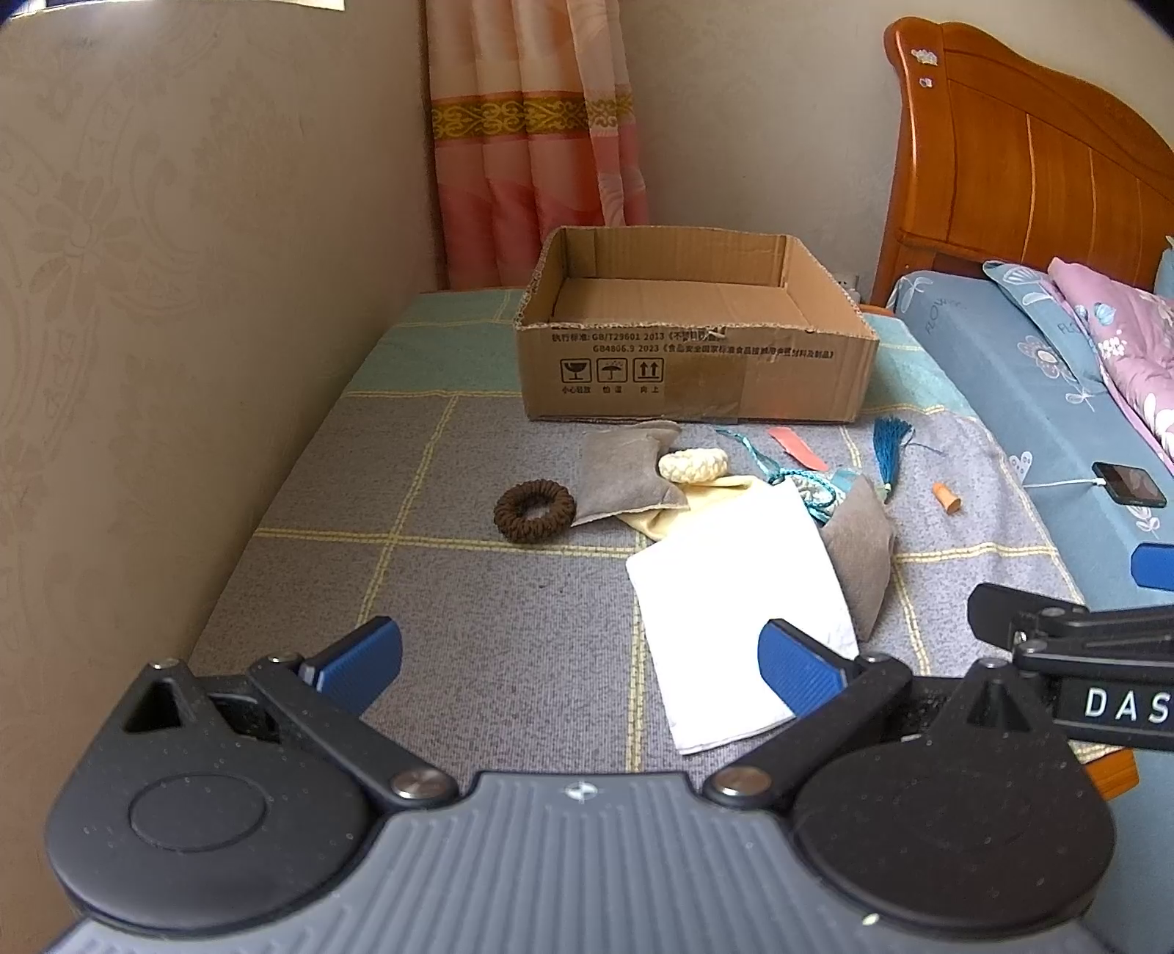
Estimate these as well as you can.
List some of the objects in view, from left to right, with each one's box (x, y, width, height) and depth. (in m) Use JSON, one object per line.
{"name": "pink curtain", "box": [427, 0, 221, 289], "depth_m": 0.662}
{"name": "brown hair tie", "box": [494, 480, 82, 65], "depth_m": 0.313}
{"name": "cardboard box", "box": [515, 227, 363, 195], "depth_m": 0.337}
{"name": "gray fabric pouch", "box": [572, 420, 116, 106], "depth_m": 0.321}
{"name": "white cloth", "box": [627, 479, 231, 275], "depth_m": 0.255}
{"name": "cream knitted object", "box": [658, 448, 71, 36], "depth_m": 0.299}
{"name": "red paper strip", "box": [768, 426, 61, 45], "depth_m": 0.367}
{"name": "gray fabric pouch", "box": [821, 476, 74, 167], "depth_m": 0.249}
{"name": "blue tassel", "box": [873, 417, 40, 84], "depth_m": 0.365}

